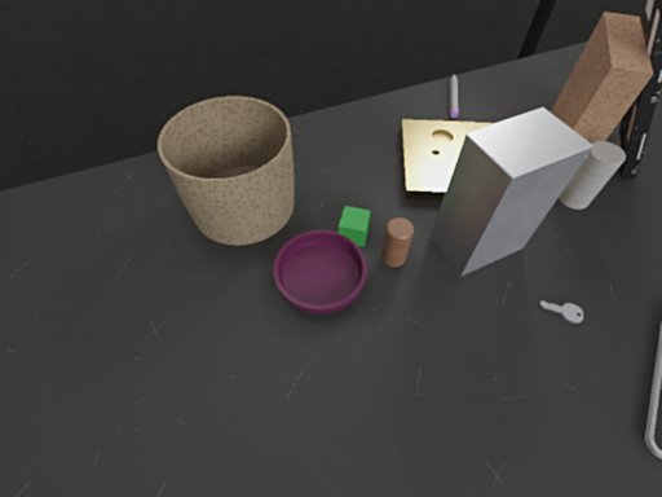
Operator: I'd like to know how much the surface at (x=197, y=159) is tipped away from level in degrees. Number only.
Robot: 87
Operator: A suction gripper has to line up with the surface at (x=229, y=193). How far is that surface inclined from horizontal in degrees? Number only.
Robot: 89
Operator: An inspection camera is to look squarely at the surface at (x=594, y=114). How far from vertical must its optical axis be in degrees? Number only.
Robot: 90
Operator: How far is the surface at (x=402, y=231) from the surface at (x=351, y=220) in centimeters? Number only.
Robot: 6
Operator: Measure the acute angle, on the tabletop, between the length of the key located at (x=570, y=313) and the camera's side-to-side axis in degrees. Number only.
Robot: 22
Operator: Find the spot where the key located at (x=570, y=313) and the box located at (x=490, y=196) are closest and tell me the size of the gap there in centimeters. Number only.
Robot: 6
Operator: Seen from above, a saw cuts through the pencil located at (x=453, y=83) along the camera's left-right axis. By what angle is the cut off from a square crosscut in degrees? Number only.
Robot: 10
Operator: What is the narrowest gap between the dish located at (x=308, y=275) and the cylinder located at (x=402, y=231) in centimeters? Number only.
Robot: 2
